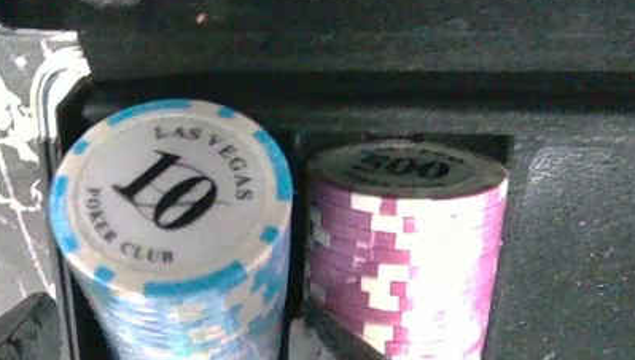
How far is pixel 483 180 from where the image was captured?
0.139 metres

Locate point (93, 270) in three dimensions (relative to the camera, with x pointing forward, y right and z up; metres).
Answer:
(0.101, -0.034, -0.014)

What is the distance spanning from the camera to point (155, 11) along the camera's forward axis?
0.123m

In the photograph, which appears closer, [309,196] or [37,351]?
[37,351]

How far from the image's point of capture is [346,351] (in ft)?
0.352

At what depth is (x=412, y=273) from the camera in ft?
0.443

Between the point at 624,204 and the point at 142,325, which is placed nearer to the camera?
the point at 142,325

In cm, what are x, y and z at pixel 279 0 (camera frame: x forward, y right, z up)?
(12.4, -0.7, 3.1)

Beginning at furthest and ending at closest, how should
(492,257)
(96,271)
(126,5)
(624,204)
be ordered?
(624,204) → (492,257) → (126,5) → (96,271)

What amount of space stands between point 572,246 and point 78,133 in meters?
0.119

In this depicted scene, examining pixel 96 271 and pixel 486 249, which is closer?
pixel 96 271

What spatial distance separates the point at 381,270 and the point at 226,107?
0.044 m

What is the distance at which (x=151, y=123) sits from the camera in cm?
11.7

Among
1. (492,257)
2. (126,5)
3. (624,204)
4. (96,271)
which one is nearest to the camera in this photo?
(96,271)

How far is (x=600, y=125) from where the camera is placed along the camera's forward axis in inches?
5.16

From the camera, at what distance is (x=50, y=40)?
0.541 feet

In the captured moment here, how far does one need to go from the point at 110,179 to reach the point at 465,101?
6.5cm

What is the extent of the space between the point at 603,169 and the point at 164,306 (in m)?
0.112

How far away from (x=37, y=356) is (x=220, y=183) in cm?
4.5

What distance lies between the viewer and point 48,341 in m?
0.123

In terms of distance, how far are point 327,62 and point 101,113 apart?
45mm

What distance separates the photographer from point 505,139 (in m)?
0.148

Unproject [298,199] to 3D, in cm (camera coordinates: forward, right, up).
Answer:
(14.9, -0.5, -0.4)
